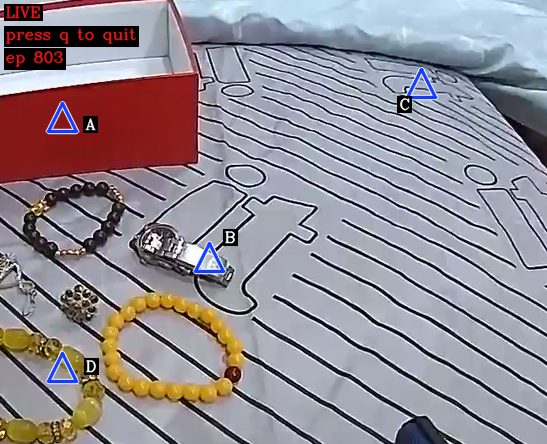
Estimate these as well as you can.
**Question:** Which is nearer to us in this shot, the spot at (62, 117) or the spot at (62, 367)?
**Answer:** the spot at (62, 367)

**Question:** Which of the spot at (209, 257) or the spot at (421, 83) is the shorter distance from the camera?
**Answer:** the spot at (209, 257)

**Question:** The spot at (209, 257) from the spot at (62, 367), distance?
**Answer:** roughly 9.1cm

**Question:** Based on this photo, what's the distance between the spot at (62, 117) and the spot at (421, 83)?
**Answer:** roughly 33.8cm

